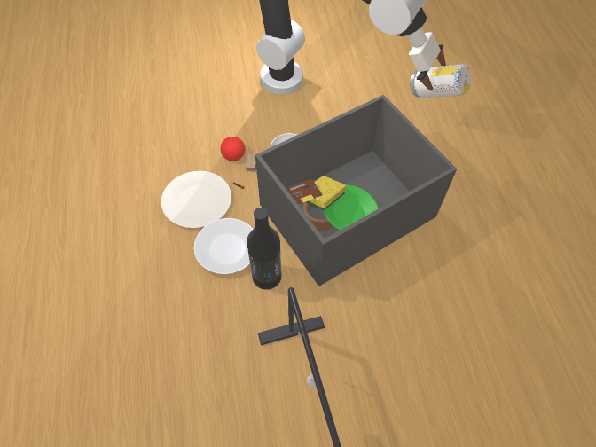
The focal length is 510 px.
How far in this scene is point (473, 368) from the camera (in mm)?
1216

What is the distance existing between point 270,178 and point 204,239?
267mm

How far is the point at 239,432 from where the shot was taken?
3.743 feet

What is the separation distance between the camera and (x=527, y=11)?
1.94 m

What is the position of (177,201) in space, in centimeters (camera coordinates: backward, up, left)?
(-145.8, 6.1, 33.6)

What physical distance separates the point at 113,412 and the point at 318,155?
2.652 feet

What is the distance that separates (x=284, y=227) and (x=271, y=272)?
0.500ft

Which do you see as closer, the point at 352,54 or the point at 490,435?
the point at 490,435

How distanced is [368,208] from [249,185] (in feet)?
1.15

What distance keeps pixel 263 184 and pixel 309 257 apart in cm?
22.3

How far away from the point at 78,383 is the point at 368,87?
1.22 m

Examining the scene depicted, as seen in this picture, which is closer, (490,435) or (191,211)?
(490,435)

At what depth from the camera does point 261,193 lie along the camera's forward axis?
4.570ft

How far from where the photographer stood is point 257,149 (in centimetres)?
156.6

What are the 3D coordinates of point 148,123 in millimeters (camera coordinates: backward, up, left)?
(-1615, 309, 462)

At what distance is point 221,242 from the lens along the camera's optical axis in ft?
4.56

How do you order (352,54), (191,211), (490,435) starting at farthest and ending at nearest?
1. (352,54)
2. (191,211)
3. (490,435)

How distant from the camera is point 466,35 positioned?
186.2 cm

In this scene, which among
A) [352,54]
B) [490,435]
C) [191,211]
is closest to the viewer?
[490,435]

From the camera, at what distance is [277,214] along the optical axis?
1350 millimetres

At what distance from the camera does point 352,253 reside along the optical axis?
50.52 inches

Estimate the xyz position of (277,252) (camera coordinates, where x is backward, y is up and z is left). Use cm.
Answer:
(-118.7, -6.6, 4.8)
